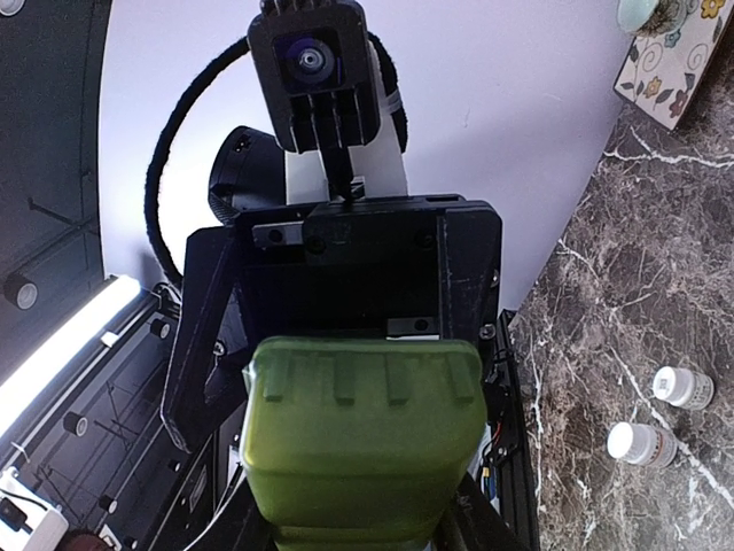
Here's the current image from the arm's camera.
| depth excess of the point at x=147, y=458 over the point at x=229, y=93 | 340.8 cm. |
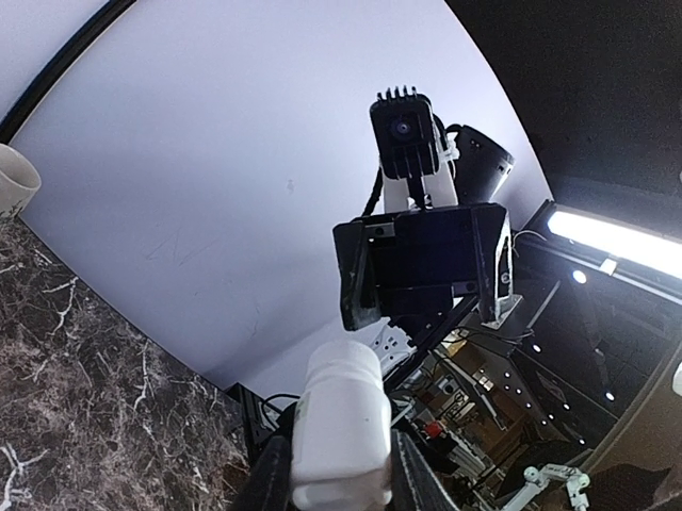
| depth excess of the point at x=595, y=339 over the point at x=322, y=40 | 309.2 cm. |
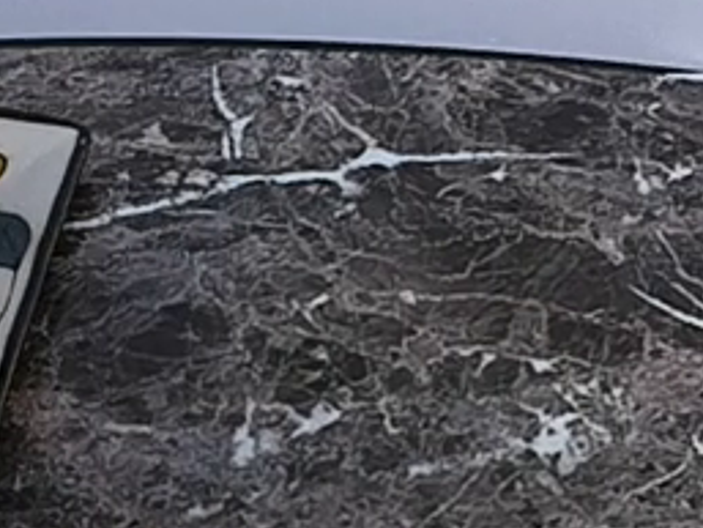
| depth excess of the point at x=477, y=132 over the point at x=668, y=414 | 10.3 cm. |
